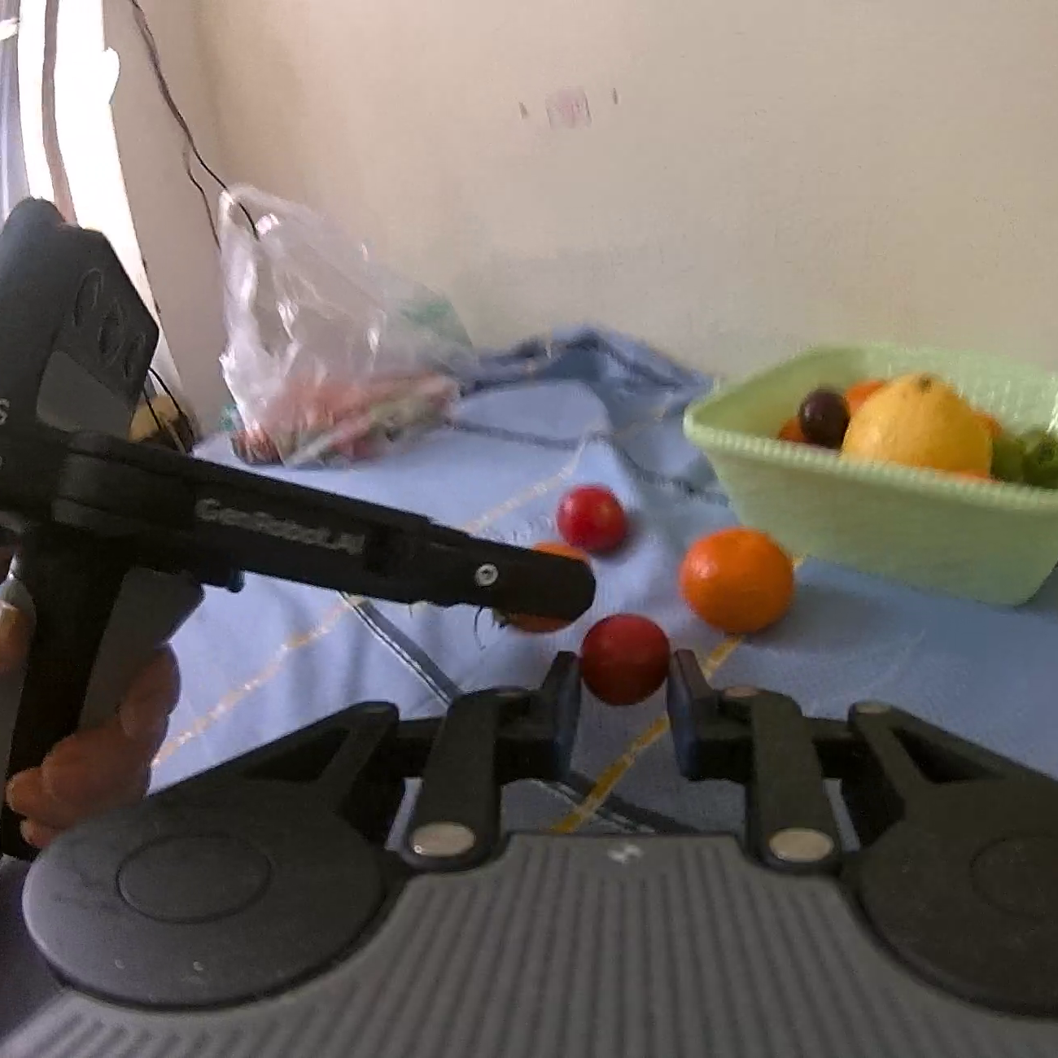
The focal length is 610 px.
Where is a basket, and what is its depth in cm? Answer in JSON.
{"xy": [985, 541], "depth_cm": 17.2}
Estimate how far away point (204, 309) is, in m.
0.627
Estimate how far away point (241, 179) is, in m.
0.564
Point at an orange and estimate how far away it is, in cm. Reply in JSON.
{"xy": [737, 578], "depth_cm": 19.3}
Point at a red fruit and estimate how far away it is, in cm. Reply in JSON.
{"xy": [624, 652], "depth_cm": 13.2}
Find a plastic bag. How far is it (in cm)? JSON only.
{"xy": [343, 358], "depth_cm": 42.5}
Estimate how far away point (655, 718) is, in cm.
17.7
